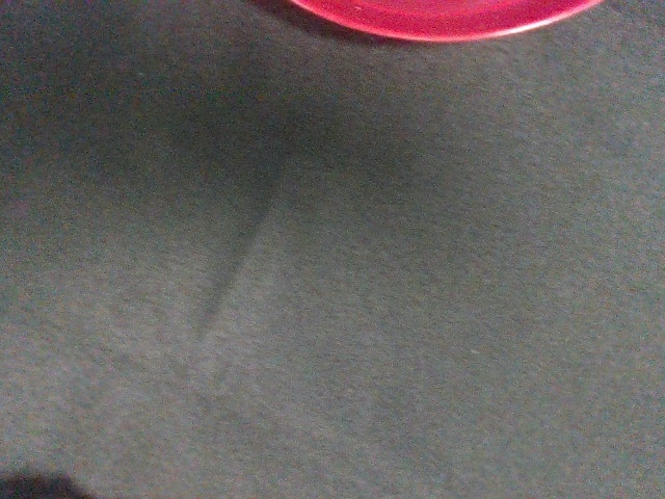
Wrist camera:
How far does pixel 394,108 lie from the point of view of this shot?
Around 21.3 centimetres
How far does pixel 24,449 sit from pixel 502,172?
Around 18.6 centimetres
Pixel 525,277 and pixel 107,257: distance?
Around 14.1 centimetres
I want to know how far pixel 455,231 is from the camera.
Around 21.3 centimetres
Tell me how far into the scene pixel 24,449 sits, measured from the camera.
Around 21.6 centimetres
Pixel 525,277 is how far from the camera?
Around 21.2 centimetres
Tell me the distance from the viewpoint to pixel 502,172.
Around 21.2 centimetres
